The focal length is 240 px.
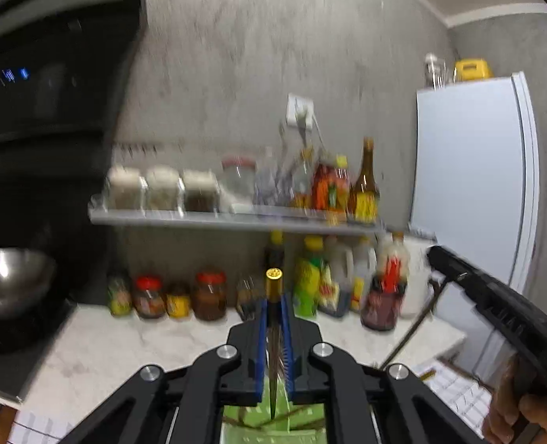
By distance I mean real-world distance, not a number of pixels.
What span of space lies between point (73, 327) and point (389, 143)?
117.4 cm

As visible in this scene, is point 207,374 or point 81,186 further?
point 81,186

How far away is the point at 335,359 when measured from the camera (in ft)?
0.23

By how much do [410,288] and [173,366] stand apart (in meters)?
0.70

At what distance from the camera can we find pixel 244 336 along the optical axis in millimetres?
91

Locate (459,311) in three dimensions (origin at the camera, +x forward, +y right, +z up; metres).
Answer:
(0.631, 0.656, -0.294)

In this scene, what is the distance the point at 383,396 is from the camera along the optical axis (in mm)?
59

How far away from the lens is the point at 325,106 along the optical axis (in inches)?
28.34

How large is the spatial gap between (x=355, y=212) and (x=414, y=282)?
0.31 meters

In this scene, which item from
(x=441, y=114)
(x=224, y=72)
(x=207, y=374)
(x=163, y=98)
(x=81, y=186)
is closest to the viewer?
(x=207, y=374)

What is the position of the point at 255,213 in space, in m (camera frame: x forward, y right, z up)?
(0.569, -0.041, 0.020)

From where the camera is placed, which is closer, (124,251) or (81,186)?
(81,186)

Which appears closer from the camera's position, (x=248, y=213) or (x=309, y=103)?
(x=248, y=213)

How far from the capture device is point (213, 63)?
1.906 ft

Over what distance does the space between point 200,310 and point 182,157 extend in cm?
40.3

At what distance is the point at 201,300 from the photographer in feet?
1.92

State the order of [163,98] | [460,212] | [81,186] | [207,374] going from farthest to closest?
[460,212], [163,98], [81,186], [207,374]

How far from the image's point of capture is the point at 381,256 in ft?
2.11

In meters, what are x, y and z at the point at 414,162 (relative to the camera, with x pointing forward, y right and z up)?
(0.896, 0.596, 0.264)

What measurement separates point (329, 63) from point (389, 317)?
83.5cm

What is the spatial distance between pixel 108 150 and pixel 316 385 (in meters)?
0.64

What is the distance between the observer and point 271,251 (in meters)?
0.68

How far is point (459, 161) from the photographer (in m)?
0.68
